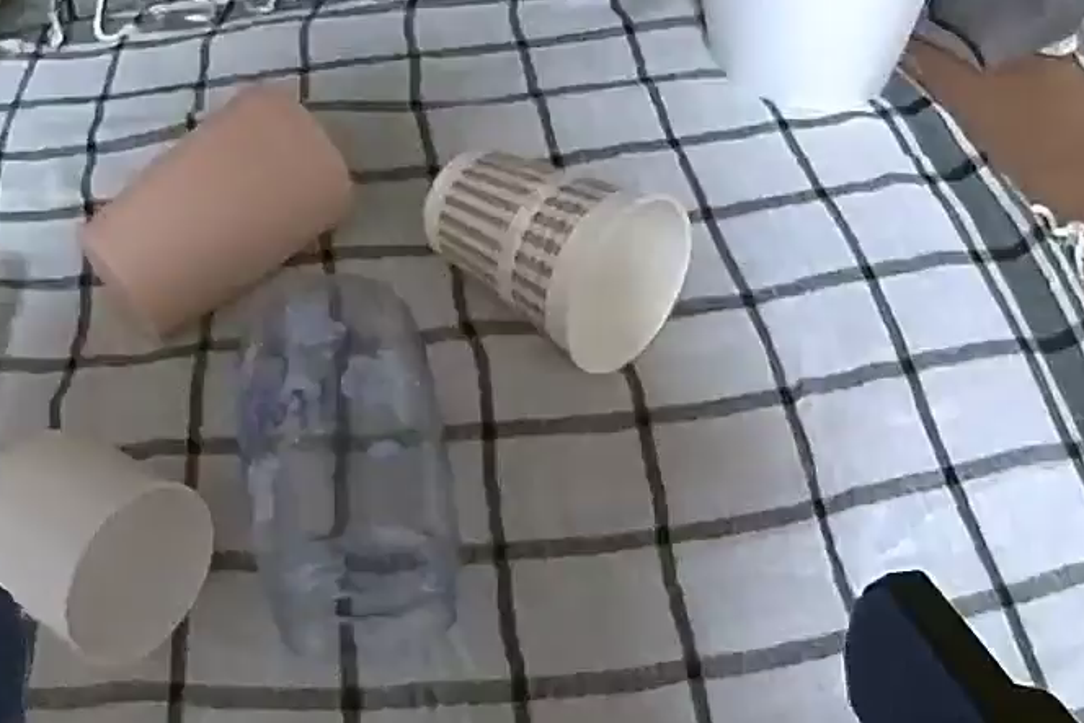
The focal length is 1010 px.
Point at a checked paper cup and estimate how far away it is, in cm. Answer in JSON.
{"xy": [560, 252], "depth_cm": 36.8}
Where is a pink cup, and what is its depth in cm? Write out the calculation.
Position in the image: (217, 227)
Opposite edges: (115, 302), (322, 127)
Span in pixels = √((322 - 115)² + (302 - 127)²) = 271 px
Actual span ≈ 11.4 cm
Depth = focal length · actual span / span in pixels = 1010 · 11.4 / 271 = 42.5 cm
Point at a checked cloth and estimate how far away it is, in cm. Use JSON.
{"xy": [585, 643], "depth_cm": 32.4}
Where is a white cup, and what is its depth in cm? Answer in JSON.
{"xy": [95, 545], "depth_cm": 29.4}
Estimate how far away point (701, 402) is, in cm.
38.7
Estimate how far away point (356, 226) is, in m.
0.47
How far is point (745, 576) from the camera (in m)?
0.33
